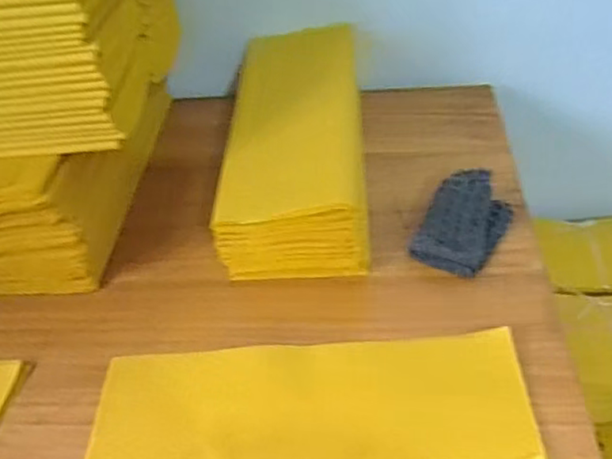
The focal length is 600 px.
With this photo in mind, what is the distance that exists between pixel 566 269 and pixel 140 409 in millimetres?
607

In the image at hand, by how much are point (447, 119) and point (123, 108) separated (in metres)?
0.376

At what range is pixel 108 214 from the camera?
1.871ft

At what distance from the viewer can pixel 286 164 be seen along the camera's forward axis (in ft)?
1.814

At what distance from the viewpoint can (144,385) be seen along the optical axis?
0.467 meters

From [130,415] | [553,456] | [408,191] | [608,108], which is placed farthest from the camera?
[608,108]

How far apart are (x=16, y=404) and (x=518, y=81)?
0.938 m

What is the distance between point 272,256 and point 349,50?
28.8 cm

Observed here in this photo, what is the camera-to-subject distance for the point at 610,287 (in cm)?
77.2

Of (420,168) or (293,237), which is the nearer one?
(293,237)

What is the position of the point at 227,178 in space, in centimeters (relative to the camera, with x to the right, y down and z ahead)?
(-7.0, -4.6, 54.0)

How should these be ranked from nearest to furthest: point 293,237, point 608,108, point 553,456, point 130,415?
point 553,456
point 130,415
point 293,237
point 608,108

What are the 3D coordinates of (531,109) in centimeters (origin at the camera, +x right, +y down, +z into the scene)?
(40.7, -21.6, 108.7)

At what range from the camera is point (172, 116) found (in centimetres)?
74.7

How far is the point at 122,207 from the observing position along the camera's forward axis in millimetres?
597

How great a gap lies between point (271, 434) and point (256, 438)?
1.2 cm

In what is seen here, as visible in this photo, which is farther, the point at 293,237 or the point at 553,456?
the point at 293,237

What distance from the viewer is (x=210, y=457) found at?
424 mm

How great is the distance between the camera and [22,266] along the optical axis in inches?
21.30

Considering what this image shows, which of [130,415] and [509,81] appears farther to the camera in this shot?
[509,81]

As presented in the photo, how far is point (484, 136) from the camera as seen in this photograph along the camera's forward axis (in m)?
0.673

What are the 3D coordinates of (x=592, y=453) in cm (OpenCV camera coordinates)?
(19.2, 15.0, 40.3)

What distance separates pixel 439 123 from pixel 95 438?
49.3 cm
